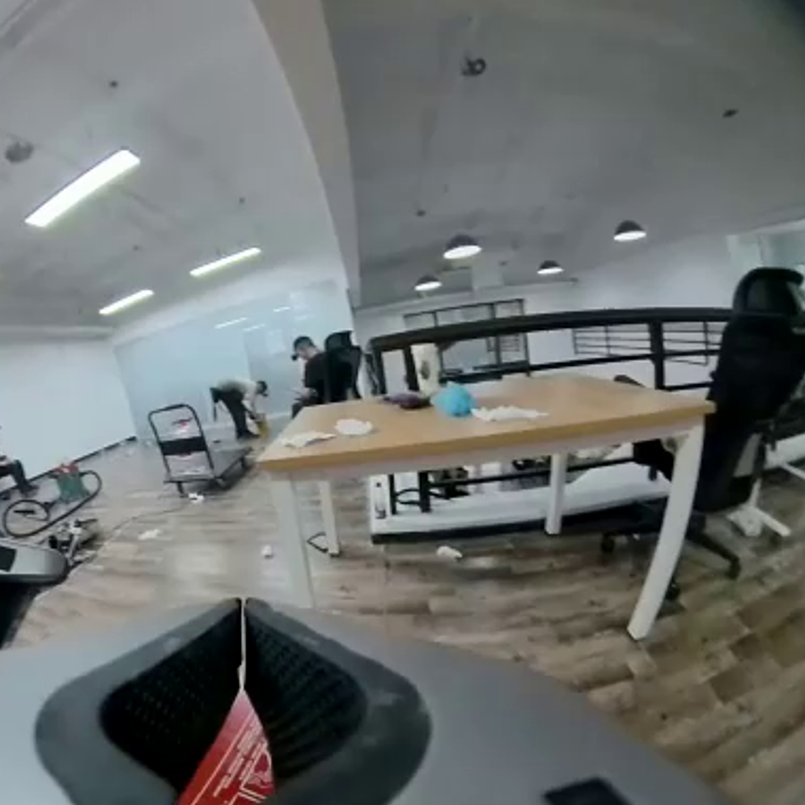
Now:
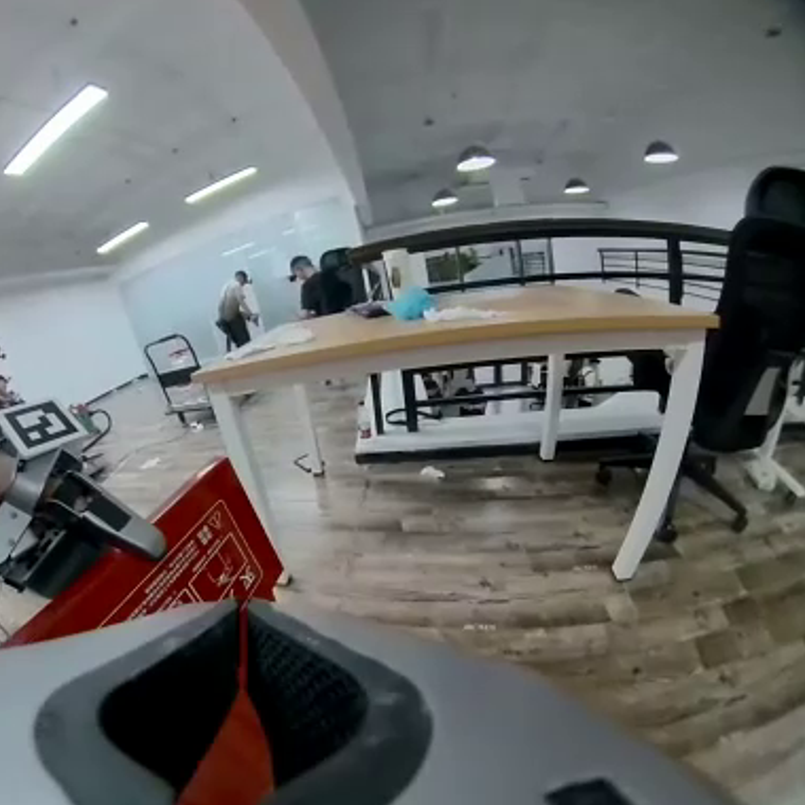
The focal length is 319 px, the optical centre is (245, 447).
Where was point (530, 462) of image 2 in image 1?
[538, 538]
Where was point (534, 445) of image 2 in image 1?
[541, 521]
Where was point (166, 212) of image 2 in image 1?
[170, 282]
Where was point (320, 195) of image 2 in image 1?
[317, 278]
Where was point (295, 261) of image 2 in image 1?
[298, 341]
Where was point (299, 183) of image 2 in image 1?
[298, 265]
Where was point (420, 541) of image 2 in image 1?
[450, 622]
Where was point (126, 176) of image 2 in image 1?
[136, 244]
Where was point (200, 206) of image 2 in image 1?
[203, 280]
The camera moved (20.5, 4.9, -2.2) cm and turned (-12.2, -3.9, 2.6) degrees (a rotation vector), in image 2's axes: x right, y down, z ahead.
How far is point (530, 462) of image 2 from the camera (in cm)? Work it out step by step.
Match in image 1: (538, 538)
Lens distortion: too large to triangulate
Estimated depth ≈ 117.0 cm
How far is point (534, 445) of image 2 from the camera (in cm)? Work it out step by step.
Match in image 1: (541, 521)
Lens distortion: too large to triangulate
Estimated depth ≈ 118.6 cm
